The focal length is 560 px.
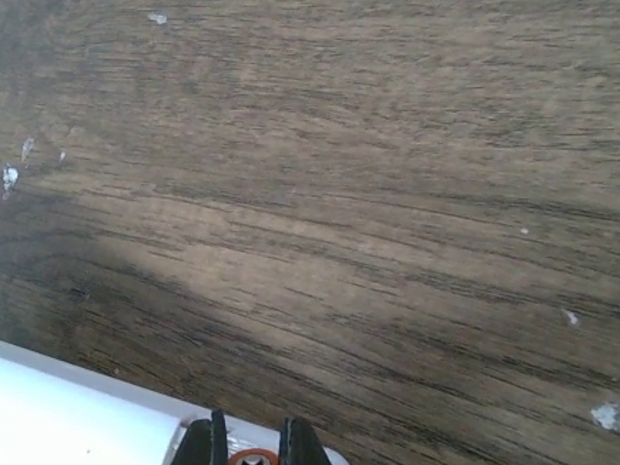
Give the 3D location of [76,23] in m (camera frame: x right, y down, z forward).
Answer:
(-0.093, -0.083, 0.216)

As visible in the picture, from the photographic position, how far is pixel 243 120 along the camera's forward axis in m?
0.16

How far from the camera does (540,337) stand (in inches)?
4.14

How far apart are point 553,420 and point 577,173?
0.152ft

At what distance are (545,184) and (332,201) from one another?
0.153 ft

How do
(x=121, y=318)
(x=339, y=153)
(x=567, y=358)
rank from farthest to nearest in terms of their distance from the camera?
(x=121, y=318) > (x=339, y=153) > (x=567, y=358)

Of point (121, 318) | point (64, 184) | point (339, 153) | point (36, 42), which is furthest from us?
point (36, 42)

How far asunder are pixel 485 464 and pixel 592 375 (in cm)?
2.5

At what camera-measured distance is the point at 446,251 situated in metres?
0.12

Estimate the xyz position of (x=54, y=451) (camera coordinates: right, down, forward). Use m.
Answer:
(-0.052, 0.045, 0.108)

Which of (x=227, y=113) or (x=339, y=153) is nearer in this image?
(x=339, y=153)

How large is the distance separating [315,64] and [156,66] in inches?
2.50

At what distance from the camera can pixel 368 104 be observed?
0.14m

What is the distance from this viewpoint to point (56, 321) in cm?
17.4

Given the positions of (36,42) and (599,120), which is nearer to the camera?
(599,120)

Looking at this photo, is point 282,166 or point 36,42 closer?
point 282,166

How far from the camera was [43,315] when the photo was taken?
0.18 m

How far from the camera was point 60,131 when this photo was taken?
20.1 cm

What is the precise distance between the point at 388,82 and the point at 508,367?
2.80 inches

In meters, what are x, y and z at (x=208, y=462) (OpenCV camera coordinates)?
(-0.014, 0.031, 0.073)

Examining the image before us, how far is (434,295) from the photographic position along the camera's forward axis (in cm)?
11.7

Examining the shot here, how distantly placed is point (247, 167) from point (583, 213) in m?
0.08

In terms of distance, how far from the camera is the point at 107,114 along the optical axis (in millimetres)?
190
